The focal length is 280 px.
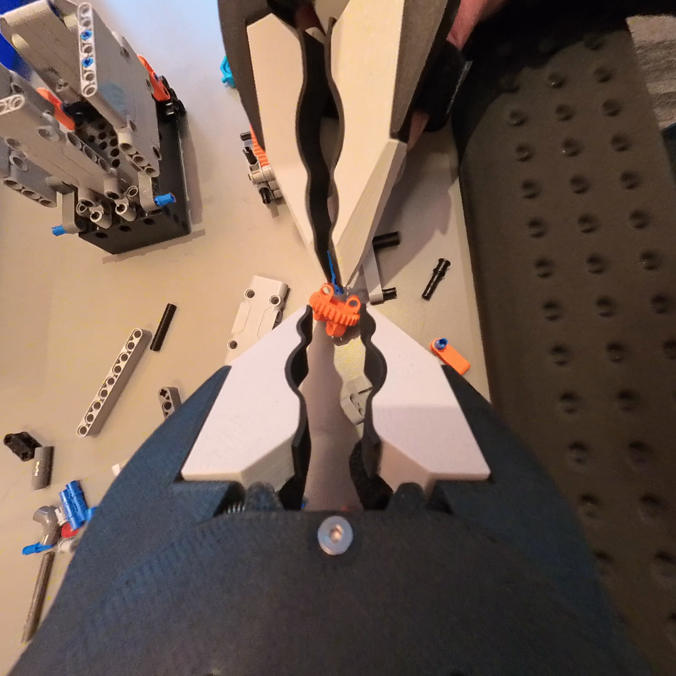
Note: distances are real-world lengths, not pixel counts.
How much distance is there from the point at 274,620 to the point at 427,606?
2.2 centimetres

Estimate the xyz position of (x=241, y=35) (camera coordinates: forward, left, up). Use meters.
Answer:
(0.110, 0.037, 0.117)

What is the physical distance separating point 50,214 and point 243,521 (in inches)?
11.05

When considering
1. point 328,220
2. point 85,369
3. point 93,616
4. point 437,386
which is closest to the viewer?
point 93,616

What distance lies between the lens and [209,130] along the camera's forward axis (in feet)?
0.672

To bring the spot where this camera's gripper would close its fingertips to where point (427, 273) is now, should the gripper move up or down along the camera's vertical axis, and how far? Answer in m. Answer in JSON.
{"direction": "up", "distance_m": 0.023}

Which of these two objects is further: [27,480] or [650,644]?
[27,480]

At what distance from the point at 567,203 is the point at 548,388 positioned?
0.095m

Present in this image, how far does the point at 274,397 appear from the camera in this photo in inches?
3.21

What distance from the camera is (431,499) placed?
64 mm

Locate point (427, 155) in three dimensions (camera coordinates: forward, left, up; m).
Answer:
(0.180, -0.057, 0.116)

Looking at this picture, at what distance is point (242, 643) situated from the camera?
3.8 centimetres

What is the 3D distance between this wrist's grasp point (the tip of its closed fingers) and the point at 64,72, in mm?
212

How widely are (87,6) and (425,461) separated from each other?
24.4cm

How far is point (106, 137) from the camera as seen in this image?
7.14 inches

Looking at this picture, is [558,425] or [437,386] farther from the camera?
[558,425]

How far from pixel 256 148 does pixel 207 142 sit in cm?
4.3

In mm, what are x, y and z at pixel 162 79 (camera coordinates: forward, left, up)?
(187, 115, 170)

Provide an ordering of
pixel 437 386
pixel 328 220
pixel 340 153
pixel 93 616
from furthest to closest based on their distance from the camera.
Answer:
1. pixel 328 220
2. pixel 340 153
3. pixel 437 386
4. pixel 93 616

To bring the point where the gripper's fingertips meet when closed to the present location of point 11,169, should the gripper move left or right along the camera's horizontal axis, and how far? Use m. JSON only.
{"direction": "left", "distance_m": 0.169}

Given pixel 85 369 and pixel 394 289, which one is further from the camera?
pixel 85 369

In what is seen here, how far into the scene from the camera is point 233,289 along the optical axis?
0.182 m

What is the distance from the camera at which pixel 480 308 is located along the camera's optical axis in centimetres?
15.7

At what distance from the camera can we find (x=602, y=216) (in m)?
0.141

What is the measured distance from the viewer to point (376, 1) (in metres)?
0.086

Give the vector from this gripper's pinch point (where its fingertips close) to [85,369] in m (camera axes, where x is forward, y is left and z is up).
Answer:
(0.033, 0.164, -0.036)

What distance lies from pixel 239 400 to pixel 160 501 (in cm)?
2.9
